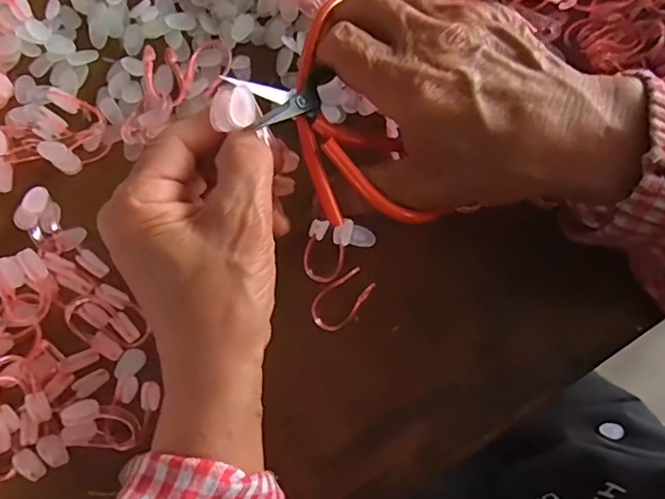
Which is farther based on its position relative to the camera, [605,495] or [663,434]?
[663,434]

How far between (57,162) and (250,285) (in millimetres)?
162

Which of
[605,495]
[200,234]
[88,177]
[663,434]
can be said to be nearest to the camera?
[200,234]

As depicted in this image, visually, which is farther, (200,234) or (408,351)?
(408,351)

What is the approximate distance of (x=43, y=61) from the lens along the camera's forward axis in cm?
31.5

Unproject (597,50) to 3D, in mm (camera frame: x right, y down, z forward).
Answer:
(149, -112, 307)

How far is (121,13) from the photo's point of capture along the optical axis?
0.319 m

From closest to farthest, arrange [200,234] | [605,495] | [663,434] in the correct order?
[200,234], [605,495], [663,434]

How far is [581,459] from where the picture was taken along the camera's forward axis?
0.317 meters

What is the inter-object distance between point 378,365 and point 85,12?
26.7 centimetres

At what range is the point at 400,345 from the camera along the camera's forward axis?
0.946 feet

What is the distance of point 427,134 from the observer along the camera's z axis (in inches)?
8.97

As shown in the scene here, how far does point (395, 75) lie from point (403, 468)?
193 mm

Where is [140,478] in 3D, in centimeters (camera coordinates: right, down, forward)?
(-7.3, 8.7, 20.6)

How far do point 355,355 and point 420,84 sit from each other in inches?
5.57

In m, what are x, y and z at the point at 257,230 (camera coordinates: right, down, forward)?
(-0.029, -0.007, 0.210)

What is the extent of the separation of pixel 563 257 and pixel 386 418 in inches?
5.08

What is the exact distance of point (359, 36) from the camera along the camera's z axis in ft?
0.758

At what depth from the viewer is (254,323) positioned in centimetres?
20.9

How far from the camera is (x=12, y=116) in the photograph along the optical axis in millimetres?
305

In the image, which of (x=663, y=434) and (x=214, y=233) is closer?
(x=214, y=233)

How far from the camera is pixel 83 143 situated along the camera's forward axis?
1.003ft
